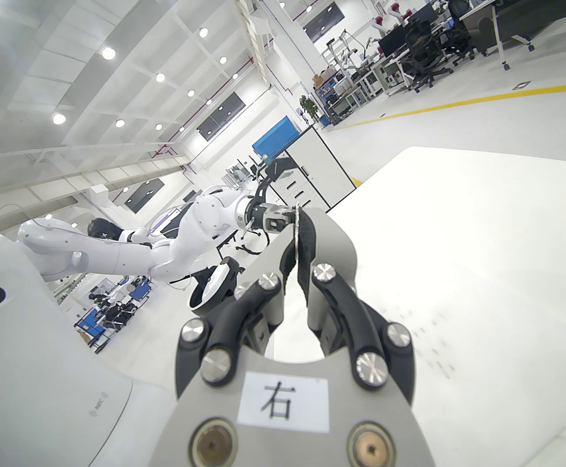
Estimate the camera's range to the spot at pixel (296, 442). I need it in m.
about 0.044 meters
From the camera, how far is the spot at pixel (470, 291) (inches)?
about 10.2 inches
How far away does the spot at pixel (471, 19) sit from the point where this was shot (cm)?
about 262.0 centimeters
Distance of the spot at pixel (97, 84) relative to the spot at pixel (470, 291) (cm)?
about 533.4 centimeters
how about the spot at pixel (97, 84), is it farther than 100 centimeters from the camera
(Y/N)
Y
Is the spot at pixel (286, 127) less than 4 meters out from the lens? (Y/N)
Y
